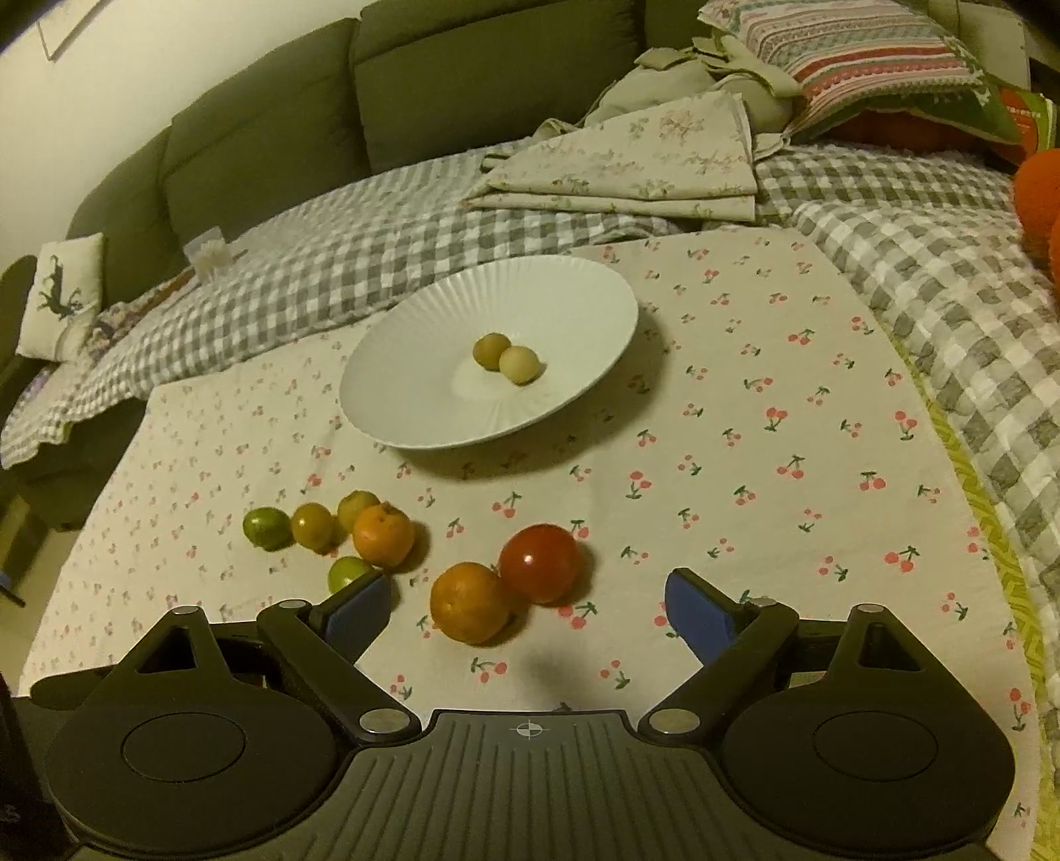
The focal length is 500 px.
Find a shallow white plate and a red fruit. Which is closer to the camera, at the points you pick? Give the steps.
Shallow white plate: pixel (414, 387), depth ≈ 35.2 cm
Red fruit: pixel (538, 566), depth ≈ 21.3 cm
Compare the depths: 21.3 < 35.2
Closer to the camera: red fruit
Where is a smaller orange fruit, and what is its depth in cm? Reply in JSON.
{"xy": [384, 533], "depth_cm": 25.3}
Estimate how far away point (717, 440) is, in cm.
26.0
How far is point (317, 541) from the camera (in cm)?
28.1
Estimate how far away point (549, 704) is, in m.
0.19
